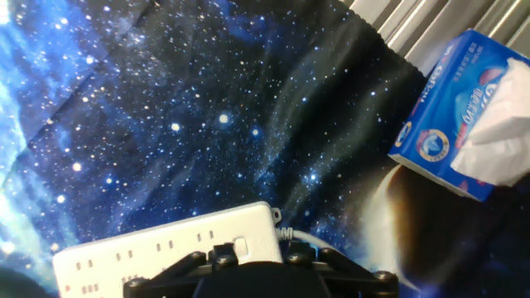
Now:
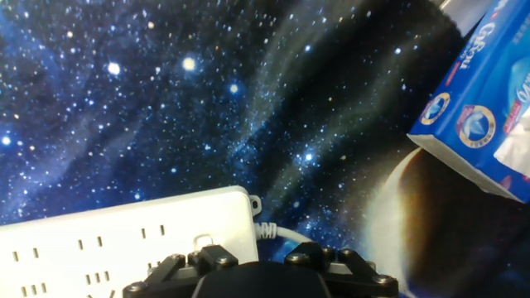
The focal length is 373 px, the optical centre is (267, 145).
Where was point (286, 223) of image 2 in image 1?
[301, 228]
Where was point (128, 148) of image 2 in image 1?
[187, 180]
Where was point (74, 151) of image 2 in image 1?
[152, 184]
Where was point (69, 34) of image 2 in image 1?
[146, 107]
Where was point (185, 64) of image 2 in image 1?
[221, 119]
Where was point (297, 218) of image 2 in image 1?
[309, 223]
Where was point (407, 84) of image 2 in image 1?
[382, 118]
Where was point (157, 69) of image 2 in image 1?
[203, 124]
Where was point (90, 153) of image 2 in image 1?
[162, 185]
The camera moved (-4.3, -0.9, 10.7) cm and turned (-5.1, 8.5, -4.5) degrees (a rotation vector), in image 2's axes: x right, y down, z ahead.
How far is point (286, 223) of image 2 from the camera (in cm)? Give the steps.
Same point in image 1: (301, 228)
Lens distortion: small
Corrected for the turn = (301, 228) rotated by (5.1, -8.5, 4.5) degrees = (240, 194)
Disparity in x = 240 − 286 = -46 px
Pixels from centre = 240 − 267 = -27 px
Depth = (focal length × move right − pixels from centre × move ahead) ÷ disparity = (373 × (-4.3) − (-27) × 10.7) ÷ (-46) = (-1603.9 − (-288.9)) ÷ (-46) = -1315 ÷ (-46) = 28.6 cm
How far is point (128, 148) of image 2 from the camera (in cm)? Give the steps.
Same point in image 1: (187, 180)
Lens distortion: small
Corrected for the turn = (187, 180) rotated by (5.1, -8.5, 4.5) degrees = (126, 139)
Disparity in y = 139 − 148 = -9 px, too small to triangulate
Depth by eye ≈ 27.0 cm
